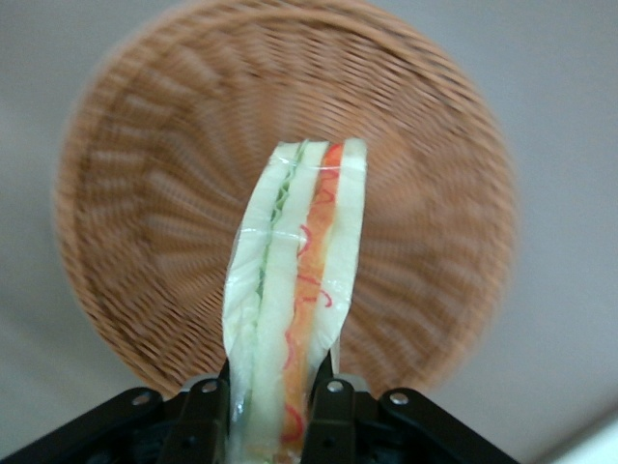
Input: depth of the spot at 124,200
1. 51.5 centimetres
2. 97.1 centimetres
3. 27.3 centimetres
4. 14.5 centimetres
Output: 3.
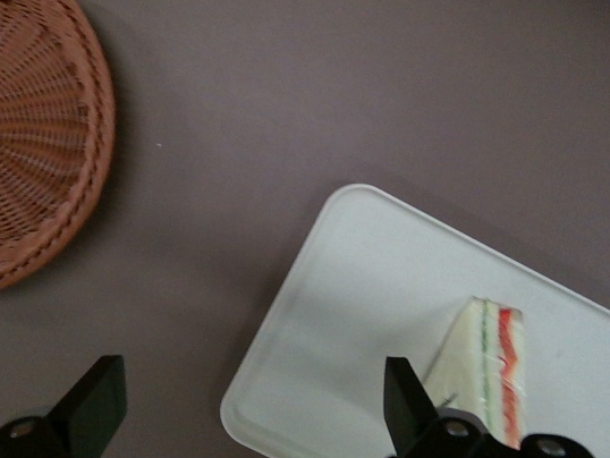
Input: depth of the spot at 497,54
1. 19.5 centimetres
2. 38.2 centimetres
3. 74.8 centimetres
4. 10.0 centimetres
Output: 2.
